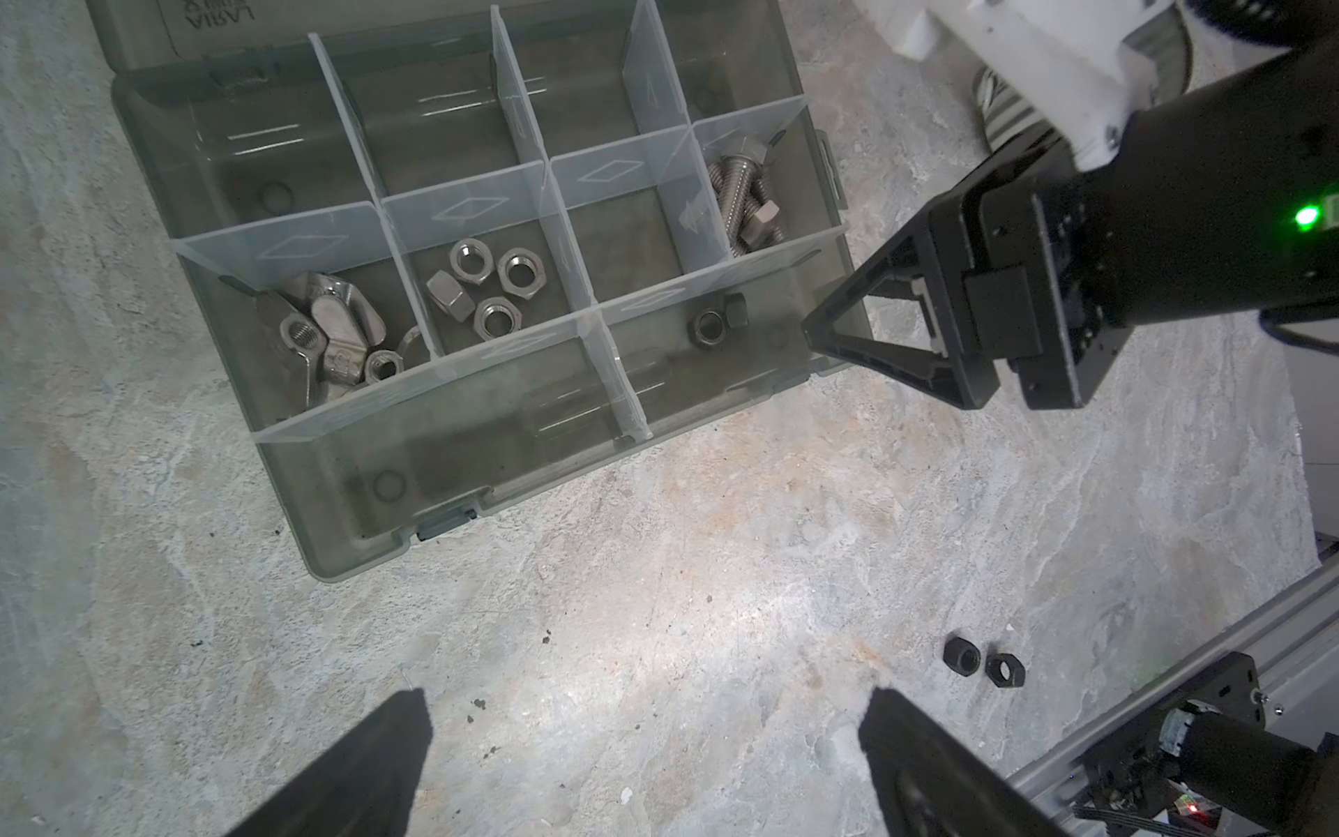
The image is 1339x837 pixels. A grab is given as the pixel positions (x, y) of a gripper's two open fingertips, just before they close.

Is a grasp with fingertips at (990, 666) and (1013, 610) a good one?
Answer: No

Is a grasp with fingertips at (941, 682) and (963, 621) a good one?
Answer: Yes

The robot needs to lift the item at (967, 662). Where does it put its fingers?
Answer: [[946, 684], [964, 622]]

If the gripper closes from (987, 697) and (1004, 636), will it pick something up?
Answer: Yes

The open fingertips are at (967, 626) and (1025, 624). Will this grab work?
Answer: No

